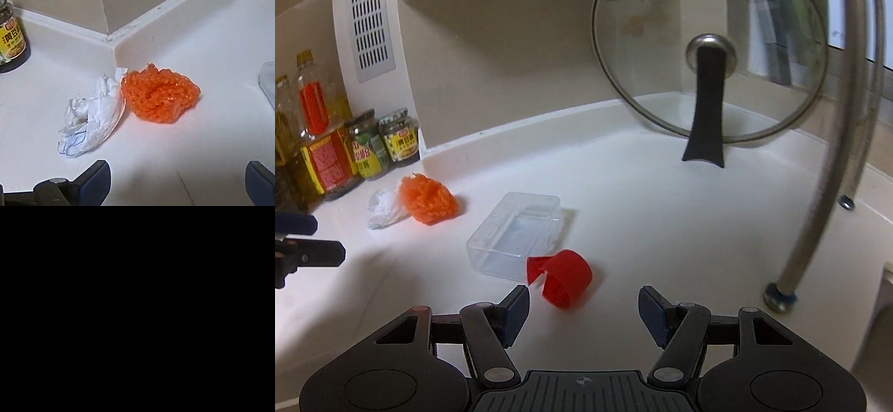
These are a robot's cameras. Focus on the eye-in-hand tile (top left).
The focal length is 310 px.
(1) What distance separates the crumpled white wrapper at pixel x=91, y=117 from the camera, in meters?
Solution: Looks like 0.258 meters.
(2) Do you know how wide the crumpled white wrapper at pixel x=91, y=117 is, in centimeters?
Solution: Best guess: 4.6 centimeters.
